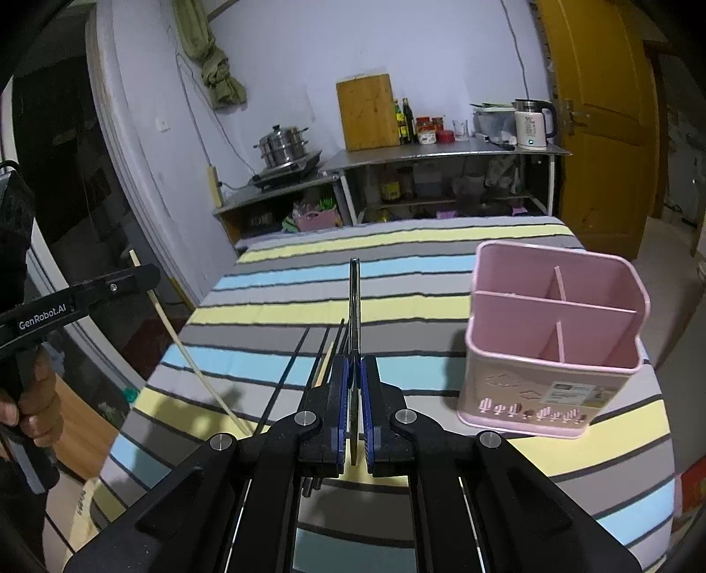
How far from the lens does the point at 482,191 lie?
130.3 cm

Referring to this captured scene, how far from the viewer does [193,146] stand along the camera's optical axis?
1.106 m

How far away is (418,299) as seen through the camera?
14.55 inches

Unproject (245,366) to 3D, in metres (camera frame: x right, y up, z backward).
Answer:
(-0.149, -0.100, -0.353)

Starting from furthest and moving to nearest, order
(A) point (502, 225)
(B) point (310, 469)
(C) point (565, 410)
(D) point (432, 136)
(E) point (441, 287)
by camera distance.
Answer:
(D) point (432, 136) > (A) point (502, 225) > (E) point (441, 287) > (C) point (565, 410) > (B) point (310, 469)

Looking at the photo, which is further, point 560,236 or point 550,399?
point 560,236

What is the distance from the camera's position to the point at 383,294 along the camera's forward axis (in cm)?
40.0

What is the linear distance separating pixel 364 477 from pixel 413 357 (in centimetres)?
14.6

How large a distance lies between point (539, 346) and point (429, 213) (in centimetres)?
144.9

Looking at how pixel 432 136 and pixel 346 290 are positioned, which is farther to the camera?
pixel 432 136

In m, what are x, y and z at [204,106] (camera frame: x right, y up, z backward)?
(-0.853, 1.106, -1.119)

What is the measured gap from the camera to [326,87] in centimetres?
122.2

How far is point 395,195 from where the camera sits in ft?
4.765

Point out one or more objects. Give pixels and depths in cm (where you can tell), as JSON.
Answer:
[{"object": "thin dark metal chopstick", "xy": [354, 300]}, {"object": "wooden cutting board", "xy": [365, 113], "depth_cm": 125.4}, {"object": "pink utensil holder", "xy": [556, 335], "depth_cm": 15.8}, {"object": "kettle", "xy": [532, 124], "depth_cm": 78.7}]

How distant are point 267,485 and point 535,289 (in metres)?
0.245

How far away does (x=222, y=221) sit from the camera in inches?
53.80

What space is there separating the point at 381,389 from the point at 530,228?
0.528 metres

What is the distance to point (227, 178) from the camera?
139.8 centimetres
